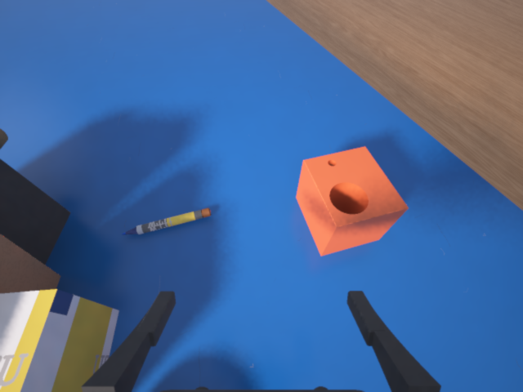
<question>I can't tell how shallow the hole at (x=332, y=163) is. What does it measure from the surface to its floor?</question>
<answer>0.6 cm</answer>
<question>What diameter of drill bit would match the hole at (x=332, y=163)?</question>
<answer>0.8 cm</answer>
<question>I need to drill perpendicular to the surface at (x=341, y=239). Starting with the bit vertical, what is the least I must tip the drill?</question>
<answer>90°</answer>
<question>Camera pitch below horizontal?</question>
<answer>57°</answer>
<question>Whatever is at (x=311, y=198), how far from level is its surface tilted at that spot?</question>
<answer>90°</answer>
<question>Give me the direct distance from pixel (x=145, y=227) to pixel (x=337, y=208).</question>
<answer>19.7 cm</answer>
